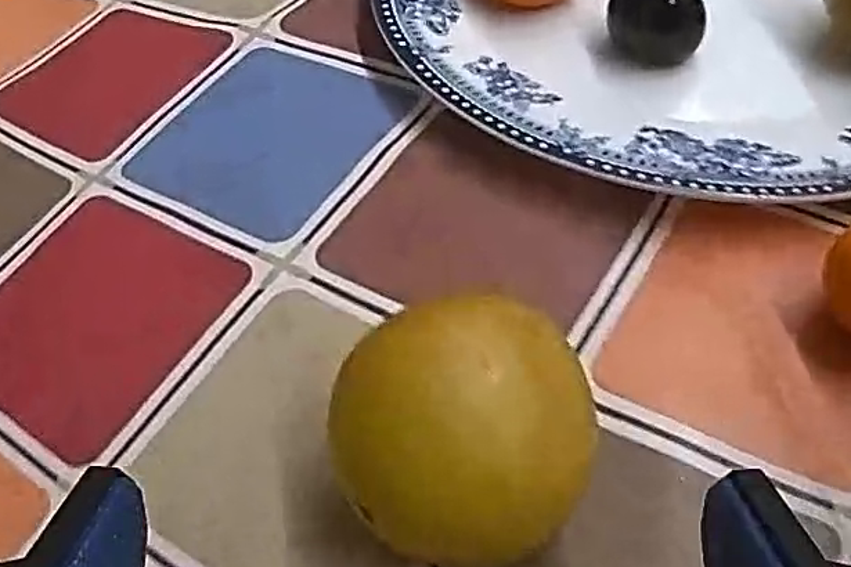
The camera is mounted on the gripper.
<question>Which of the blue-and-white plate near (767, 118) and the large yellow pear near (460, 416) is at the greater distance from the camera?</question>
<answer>the blue-and-white plate</answer>
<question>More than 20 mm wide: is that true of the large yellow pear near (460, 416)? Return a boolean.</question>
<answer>true</answer>
